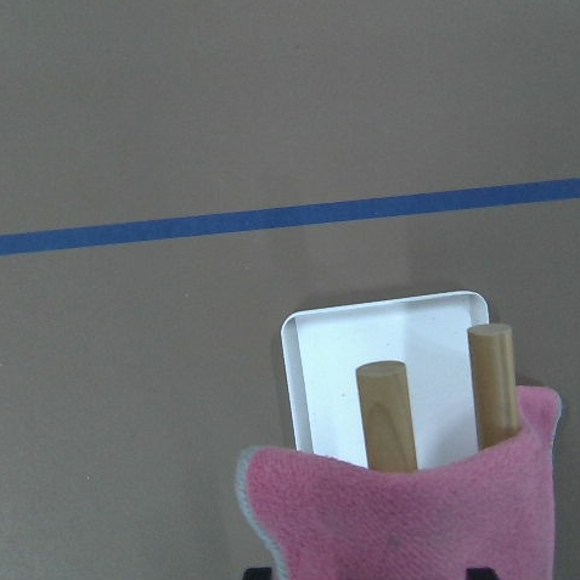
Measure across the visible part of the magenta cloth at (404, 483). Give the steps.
Physical span ≈ 10.2 cm
Opposite edges: (237, 483), (552, 483)
Apparent span = 552 - 237 = 315 px
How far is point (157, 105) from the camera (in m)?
0.278
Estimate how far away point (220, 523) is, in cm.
30.5
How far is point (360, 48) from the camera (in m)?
0.278
